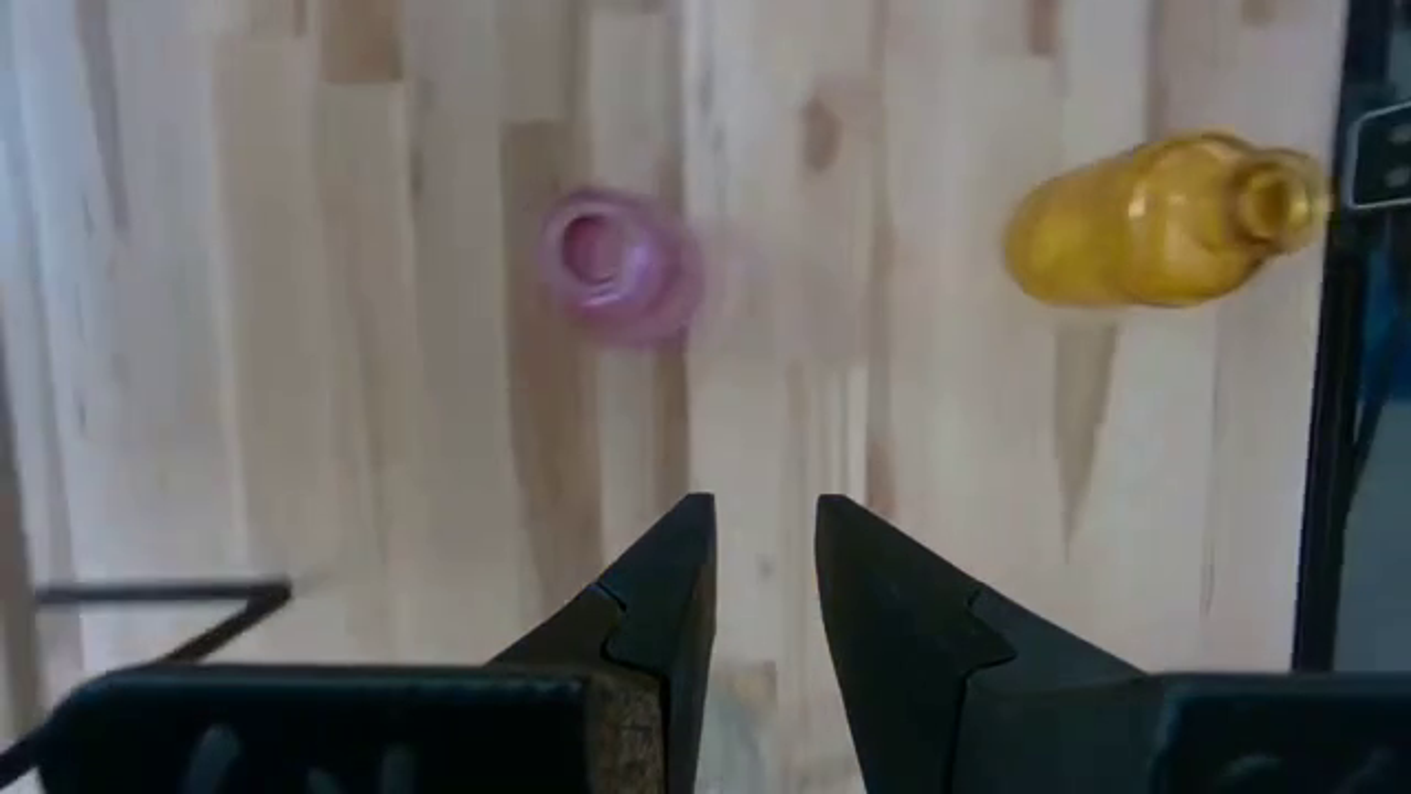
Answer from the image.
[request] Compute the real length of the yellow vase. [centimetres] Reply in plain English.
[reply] 13.2 cm.
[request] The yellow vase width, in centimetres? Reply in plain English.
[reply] Close to 6.0 cm.
